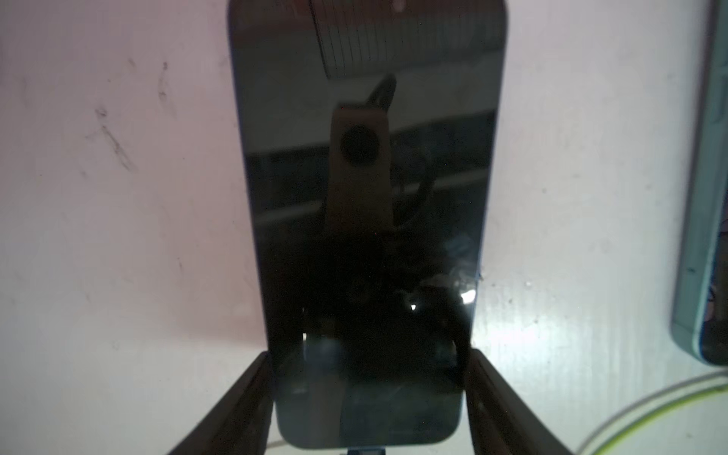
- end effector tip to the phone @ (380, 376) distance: 14 millimeters
